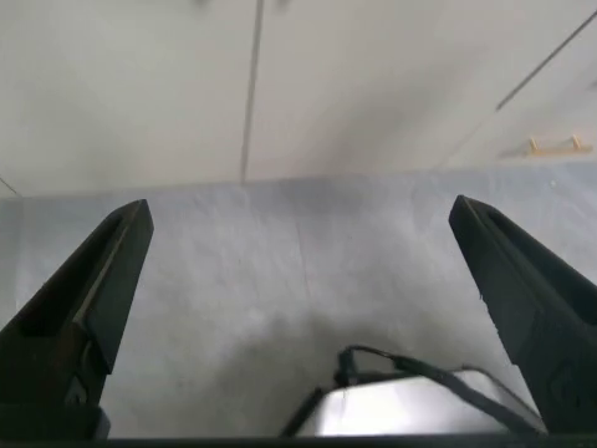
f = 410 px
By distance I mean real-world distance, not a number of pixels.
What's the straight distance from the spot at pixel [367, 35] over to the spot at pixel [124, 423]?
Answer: 733 mm.
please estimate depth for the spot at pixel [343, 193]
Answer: 939 mm.
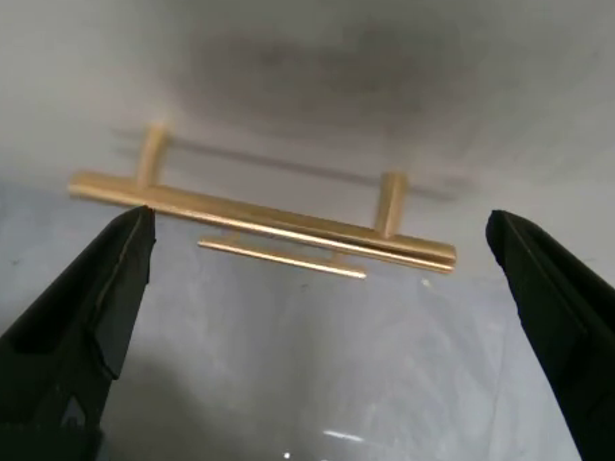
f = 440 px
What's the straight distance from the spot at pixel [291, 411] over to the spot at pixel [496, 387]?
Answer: 267 mm.
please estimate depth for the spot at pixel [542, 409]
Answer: 572 mm.
